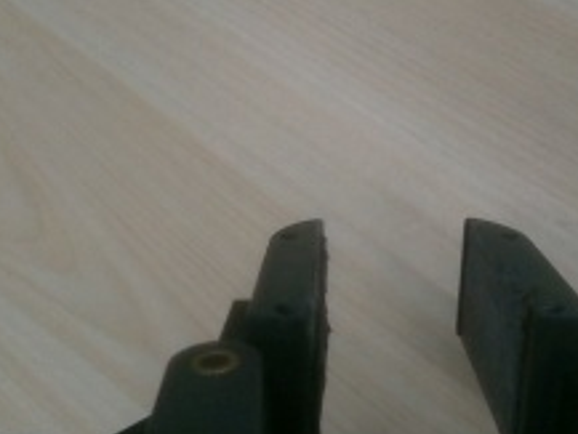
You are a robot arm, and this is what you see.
**Question:** If I'm looking through this camera, how far away is the spot at (123, 347)? Measure in cm.
**Answer:** 14.3

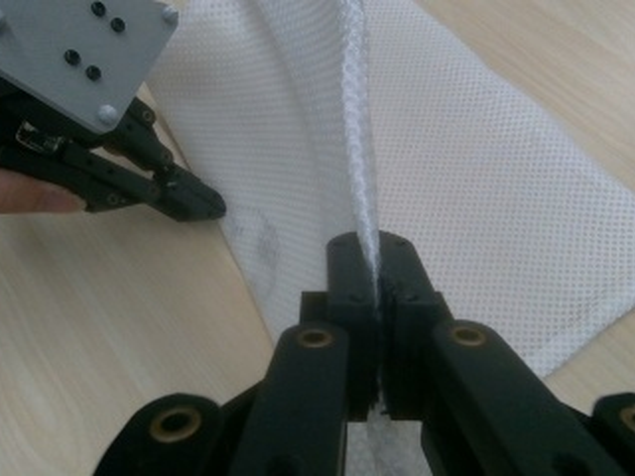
**Question:** If I'm looking through this camera, how far away is the spot at (576, 453)? Measure in cm.
**Answer:** 4.8

